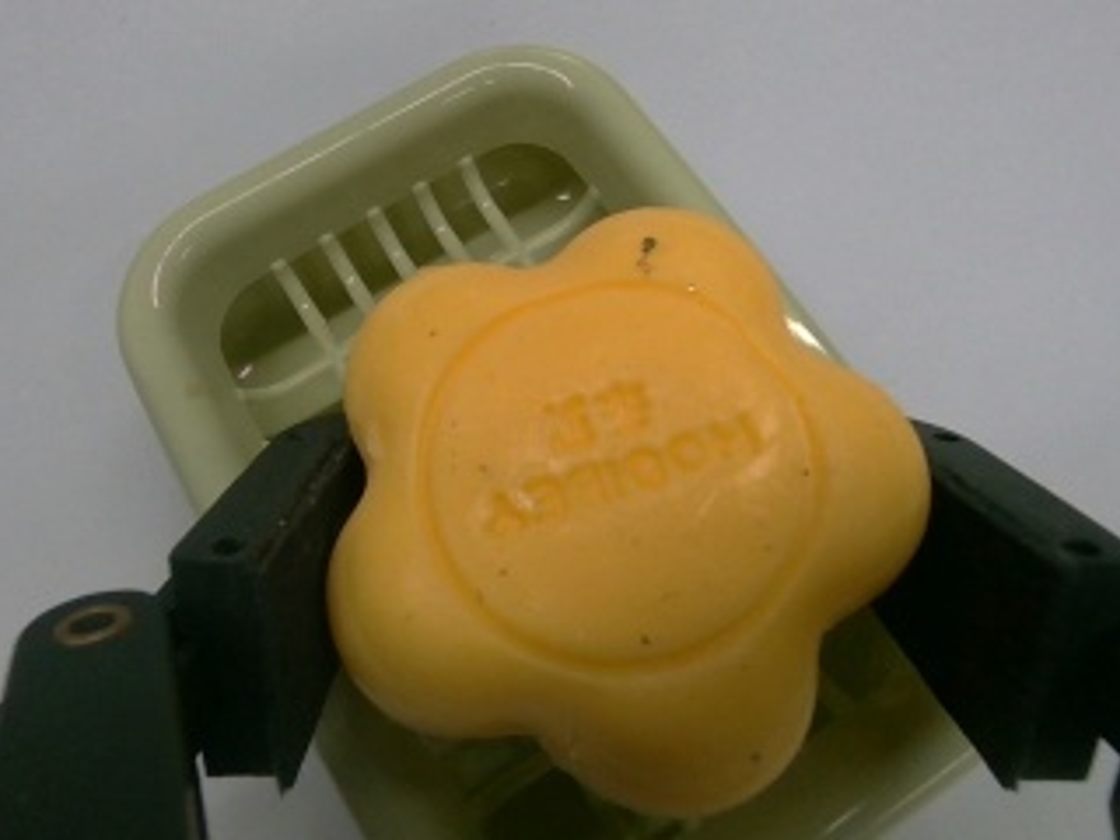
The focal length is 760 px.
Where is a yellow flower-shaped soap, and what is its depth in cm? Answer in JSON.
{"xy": [642, 509], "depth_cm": 6.5}
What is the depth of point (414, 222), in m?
0.127
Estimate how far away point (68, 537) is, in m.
0.132
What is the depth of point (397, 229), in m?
0.127
